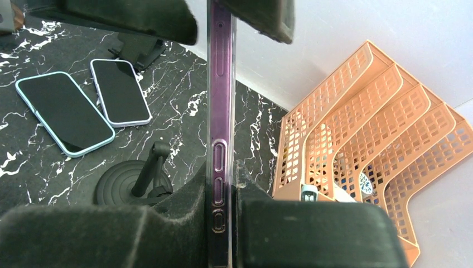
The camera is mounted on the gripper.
the phone near x=71, y=118 aperture needed ... 8 cm
the phone near x=71, y=118 camera depth ... 37 cm
